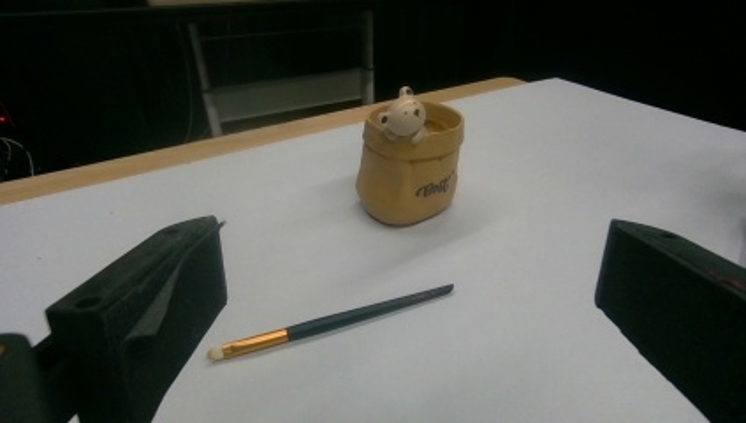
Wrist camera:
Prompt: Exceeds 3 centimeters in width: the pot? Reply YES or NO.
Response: YES

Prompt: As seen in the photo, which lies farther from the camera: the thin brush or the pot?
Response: pot

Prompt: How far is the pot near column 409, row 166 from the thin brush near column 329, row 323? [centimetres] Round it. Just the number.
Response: 12

